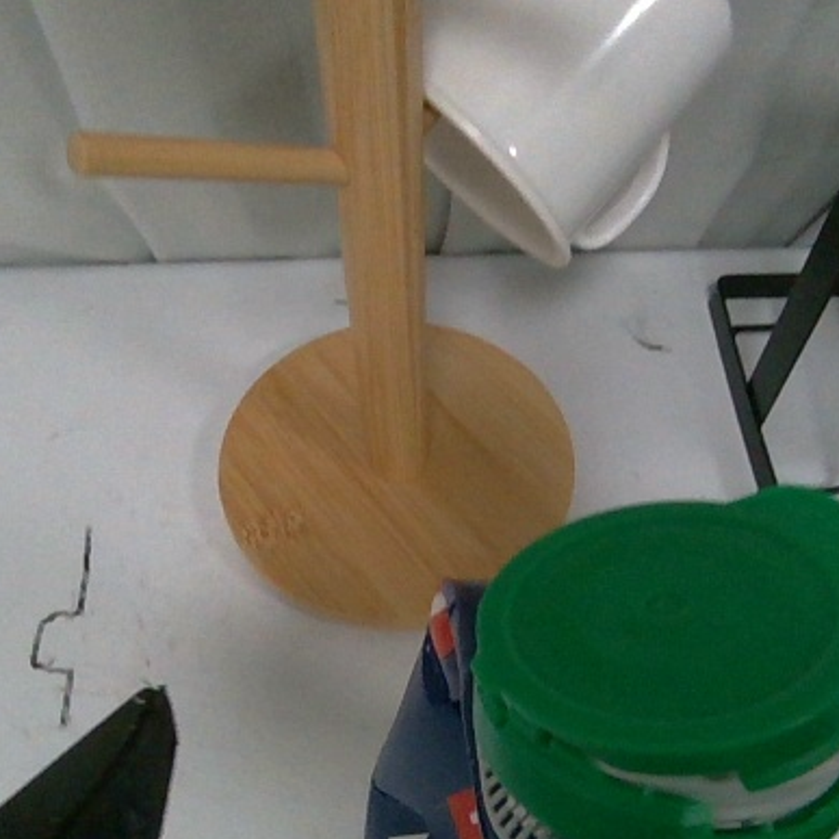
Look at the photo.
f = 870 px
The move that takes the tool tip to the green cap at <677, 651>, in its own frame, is 0.010 m to the right, 0.030 m up and 0.029 m back.
